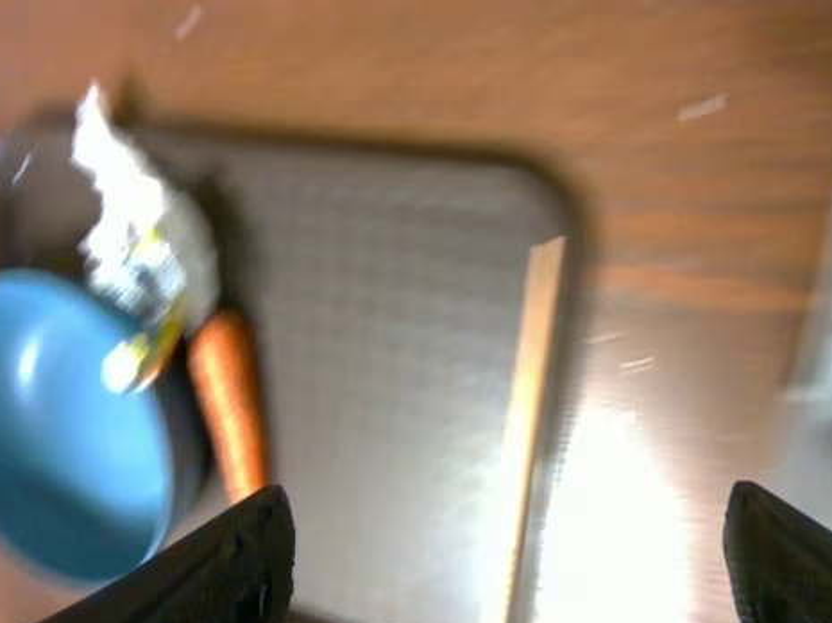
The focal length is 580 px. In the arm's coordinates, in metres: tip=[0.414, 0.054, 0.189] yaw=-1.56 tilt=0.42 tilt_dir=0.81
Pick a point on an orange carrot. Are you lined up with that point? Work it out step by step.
Orange carrot: pixel (220, 357)
Spot straight below the gripper: (622, 338)
Error right in the picture ≈ -0.221 m
Error up in the picture ≈ -0.021 m
Picture right, in the arm's axes = (cos(yaw), sin(yaw)) = (cos(-1.56), sin(-1.56)) = (0.011, -1.000)
Picture up, in the arm's axes = (-sin(yaw), cos(yaw)) = (1.000, 0.011)
Move = error right × picture right + error up × picture up = -0.221 × (0.011, -1.000) + (-0.021) × (1.000, 0.011) = (-0.023, 0.221) m
Target = tip + move = (0.414, 0.054) + (-0.023, 0.221) = (0.391, 0.275) m
Length of the move = √((-0.023)² + 0.221²) = 0.222 m
Lined up (within 0.02 m)? 0.222 ≥ 0.02, so no
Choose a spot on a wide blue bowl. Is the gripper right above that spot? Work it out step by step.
Wide blue bowl: pixel (68, 457)
Spot straight below the gripper: (622, 338)
Error right in the picture ≈ -0.385 m
Error up in the picture ≈ -0.110 m
Picture right, in the arm's axes = (cos(yaw), sin(yaw)) = (cos(-1.56), sin(-1.56)) = (0.011, -1.000)
Picture up, in the arm's axes = (-sin(yaw), cos(yaw)) = (1.000, 0.011)
Move = error right × picture right + error up × picture up = -0.385 × (0.011, -1.000) + (-0.110) × (1.000, 0.011) = (-0.114, 0.384) m
Target = tip + move = (0.414, 0.054) + (-0.114, 0.384) = (0.300, 0.438) m
Length of the move = √((-0.114)² + 0.384²) = 0.401 m
Lined up (within 0.02 m)? 0.401 ≥ 0.02, so no
